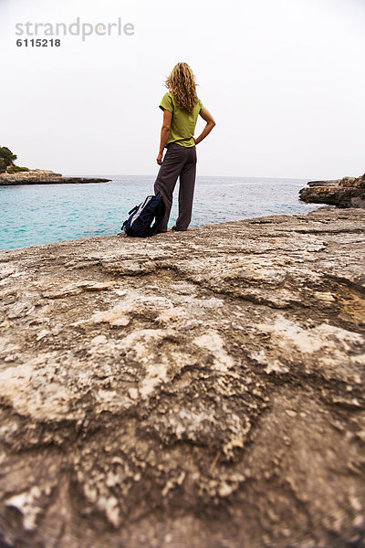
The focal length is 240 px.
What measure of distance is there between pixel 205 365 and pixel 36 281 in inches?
50.4

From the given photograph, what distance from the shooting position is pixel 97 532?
456 mm

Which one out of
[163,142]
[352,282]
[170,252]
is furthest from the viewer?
[163,142]

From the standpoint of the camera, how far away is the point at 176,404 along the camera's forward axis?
2.21ft

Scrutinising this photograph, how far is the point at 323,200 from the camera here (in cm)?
1364

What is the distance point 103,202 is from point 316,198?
1207 cm

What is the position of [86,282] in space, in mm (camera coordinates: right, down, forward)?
(-596, 54, 1486)

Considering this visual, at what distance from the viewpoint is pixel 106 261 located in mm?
1825

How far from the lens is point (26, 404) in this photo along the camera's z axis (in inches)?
26.7

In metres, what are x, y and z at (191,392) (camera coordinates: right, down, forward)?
(0.03, 0.35, 0.71)

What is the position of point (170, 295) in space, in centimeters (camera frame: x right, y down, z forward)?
(-7, 12, 129)

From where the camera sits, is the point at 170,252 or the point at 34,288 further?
the point at 170,252

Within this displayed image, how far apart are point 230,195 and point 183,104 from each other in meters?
16.0

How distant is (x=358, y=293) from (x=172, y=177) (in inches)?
108

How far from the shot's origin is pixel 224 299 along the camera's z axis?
122 centimetres

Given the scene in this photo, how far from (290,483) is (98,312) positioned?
0.92m

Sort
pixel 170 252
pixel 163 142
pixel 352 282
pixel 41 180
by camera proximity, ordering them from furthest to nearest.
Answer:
pixel 41 180, pixel 163 142, pixel 170 252, pixel 352 282

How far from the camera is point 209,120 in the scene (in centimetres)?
339

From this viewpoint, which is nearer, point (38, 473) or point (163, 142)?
point (38, 473)

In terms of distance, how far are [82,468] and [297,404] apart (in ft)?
1.86

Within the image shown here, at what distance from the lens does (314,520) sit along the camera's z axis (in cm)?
45

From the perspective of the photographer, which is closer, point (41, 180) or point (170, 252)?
point (170, 252)

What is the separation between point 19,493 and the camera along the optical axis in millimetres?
503
